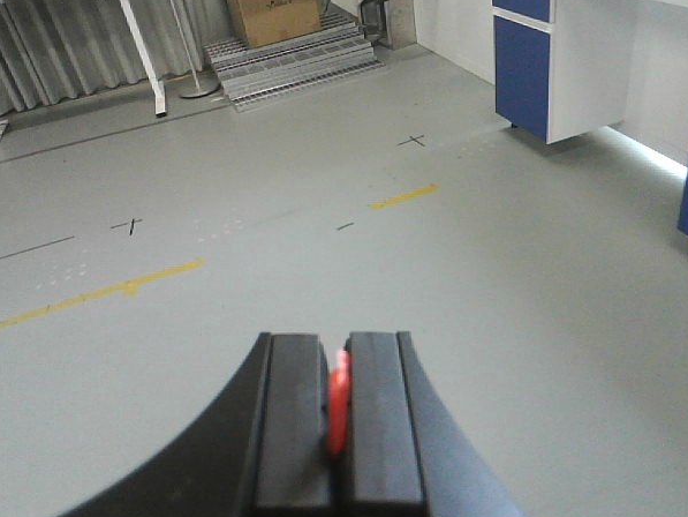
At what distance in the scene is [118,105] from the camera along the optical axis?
361.9 centimetres

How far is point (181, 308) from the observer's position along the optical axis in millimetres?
1830

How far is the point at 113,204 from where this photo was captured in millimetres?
2502

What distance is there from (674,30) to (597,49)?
9.31 inches

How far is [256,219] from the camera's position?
220.5 cm

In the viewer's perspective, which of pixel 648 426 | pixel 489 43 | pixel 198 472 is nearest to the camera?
pixel 198 472

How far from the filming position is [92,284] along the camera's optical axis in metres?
2.029

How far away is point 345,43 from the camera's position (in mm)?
3480

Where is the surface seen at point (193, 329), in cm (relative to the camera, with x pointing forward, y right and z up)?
(174.2, -45.9, -21.5)

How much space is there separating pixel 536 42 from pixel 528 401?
1298mm

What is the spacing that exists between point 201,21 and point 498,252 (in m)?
2.987

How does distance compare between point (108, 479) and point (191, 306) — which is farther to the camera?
point (191, 306)

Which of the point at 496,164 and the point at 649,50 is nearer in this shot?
the point at 649,50

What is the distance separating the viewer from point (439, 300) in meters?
1.669

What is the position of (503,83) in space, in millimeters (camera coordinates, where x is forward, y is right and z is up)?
(2308, 650, 716)

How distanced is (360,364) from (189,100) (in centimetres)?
364.8

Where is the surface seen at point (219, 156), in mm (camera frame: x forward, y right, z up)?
(2744, -607, 499)

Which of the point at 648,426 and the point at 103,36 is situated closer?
the point at 648,426

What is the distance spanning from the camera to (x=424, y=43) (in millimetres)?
3621

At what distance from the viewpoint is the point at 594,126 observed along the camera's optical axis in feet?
7.134

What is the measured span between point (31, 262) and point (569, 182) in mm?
2060

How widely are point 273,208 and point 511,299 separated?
1033mm

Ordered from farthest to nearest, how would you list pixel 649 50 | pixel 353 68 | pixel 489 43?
1. pixel 353 68
2. pixel 489 43
3. pixel 649 50
